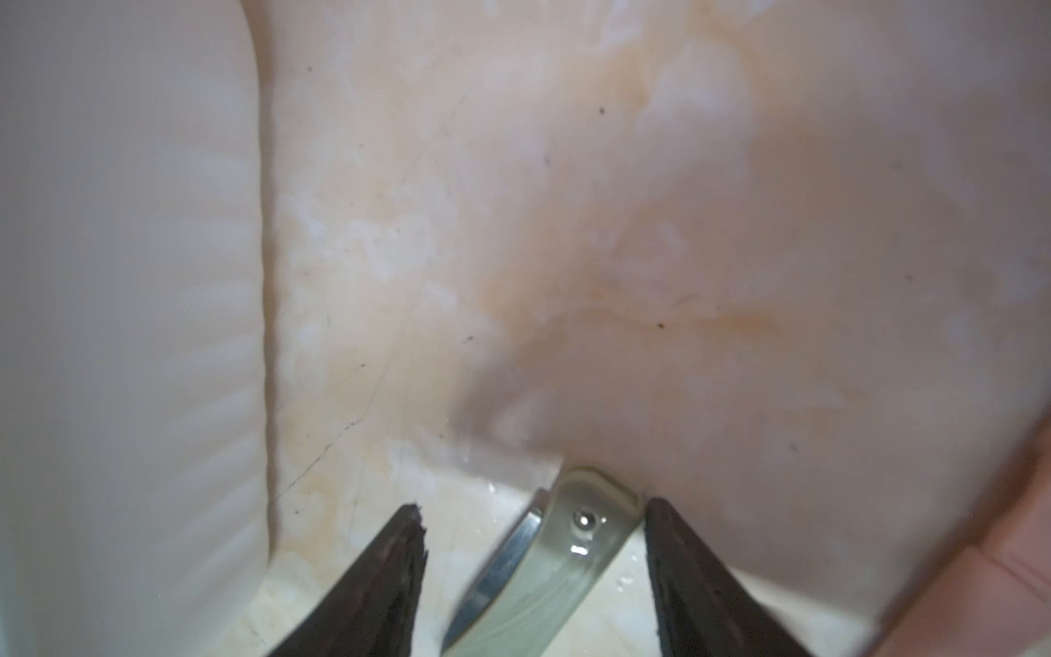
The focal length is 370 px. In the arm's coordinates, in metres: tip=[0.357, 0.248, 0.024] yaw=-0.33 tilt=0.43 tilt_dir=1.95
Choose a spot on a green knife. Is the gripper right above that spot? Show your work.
Green knife: pixel (592, 529)
Spot straight below the gripper: (535, 518)
Gap right in the picture ≈ 0.015 m
Gap up in the picture ≈ 0.001 m
Picture right, in the arm's axes = (cos(yaw), sin(yaw)) = (cos(-0.33), sin(-0.33)) = (0.946, -0.324)
Picture up, in the arm's axes = (-sin(yaw), cos(yaw)) = (0.324, 0.946)
Move = gap right * picture right + gap up * picture up = 0.015 * (0.946, -0.324) + 0.001 * (0.324, 0.946) = (0.015, -0.004) m
New position = tip + move = (0.357, 0.248) + (0.015, -0.004) = (0.372, 0.244) m
Distance to move = sqrt(0.015^2 + (-0.004)^2) = 0.016 m
Lined up (within 0.02 m)? 0.016 < 0.02, so yes
